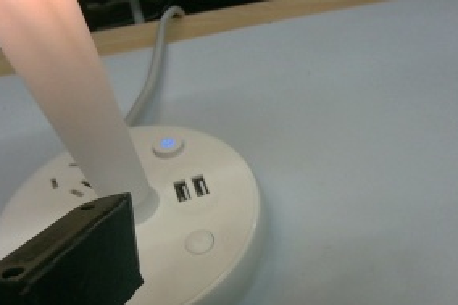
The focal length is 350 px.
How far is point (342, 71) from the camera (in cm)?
28.6
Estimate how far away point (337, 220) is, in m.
0.190
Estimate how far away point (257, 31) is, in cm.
33.0
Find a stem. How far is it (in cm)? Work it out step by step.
Location: (71, 89)
Edges: (47, 117), (107, 77)
Apparent span = sqrt((107 - 47)**2 + (117 - 77)**2) = 72 px
Real span ~ 2.2 cm
Distance from the camera = focal length * real span / apparent span = 350 * 2.2 / 72 = 10.7 cm
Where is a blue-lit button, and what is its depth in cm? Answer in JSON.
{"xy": [168, 146], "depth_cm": 18.0}
